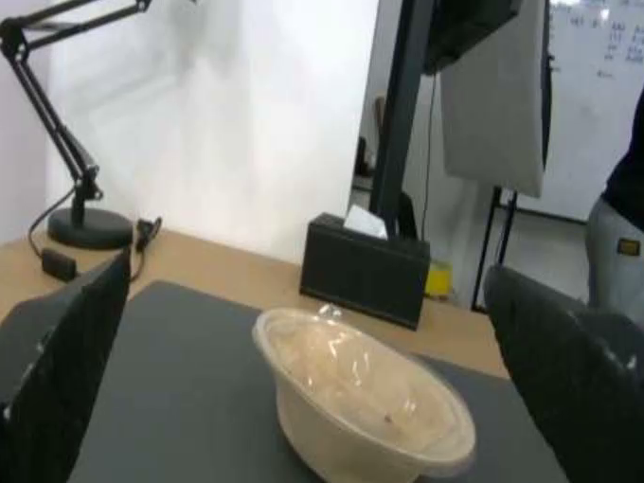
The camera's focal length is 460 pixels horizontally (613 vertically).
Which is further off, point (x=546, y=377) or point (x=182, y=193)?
Comparing how far point (x=546, y=377) and point (x=182, y=193) are from the camera, the farther is point (x=182, y=193).
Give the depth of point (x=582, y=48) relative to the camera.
Point (x=582, y=48) sits 2.73 m from the camera.
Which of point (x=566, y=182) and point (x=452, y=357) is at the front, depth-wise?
Of point (x=566, y=182) and point (x=452, y=357), nearest the camera position is point (x=452, y=357).
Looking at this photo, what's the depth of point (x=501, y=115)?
Measured from the camera, point (x=501, y=115) is 1.93 m away.
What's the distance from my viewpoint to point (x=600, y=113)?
Point (x=600, y=113) lies at roughly 2.76 m from the camera.
